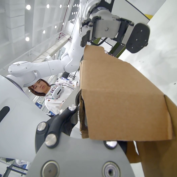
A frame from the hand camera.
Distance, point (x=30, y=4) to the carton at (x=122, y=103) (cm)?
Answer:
576.2
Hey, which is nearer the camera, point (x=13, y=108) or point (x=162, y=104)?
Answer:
point (x=162, y=104)
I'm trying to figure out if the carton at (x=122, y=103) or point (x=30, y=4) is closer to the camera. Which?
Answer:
carton at (x=122, y=103)
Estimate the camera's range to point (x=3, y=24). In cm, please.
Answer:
288.1
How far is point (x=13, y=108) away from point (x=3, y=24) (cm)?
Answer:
532.8
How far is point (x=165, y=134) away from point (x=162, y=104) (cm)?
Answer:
2.4
